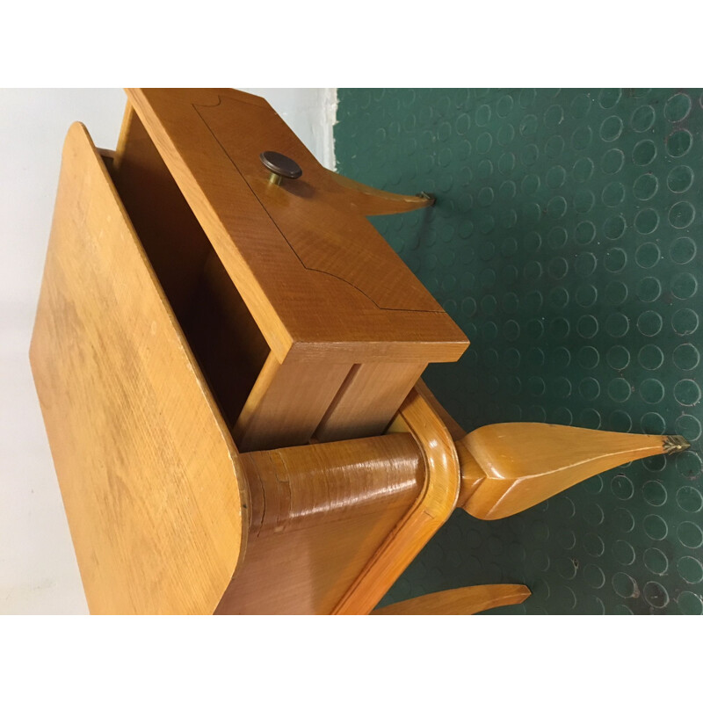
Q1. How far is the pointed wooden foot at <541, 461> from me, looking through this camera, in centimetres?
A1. 78.0

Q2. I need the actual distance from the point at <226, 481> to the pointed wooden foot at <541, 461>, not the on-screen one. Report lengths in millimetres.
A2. 300

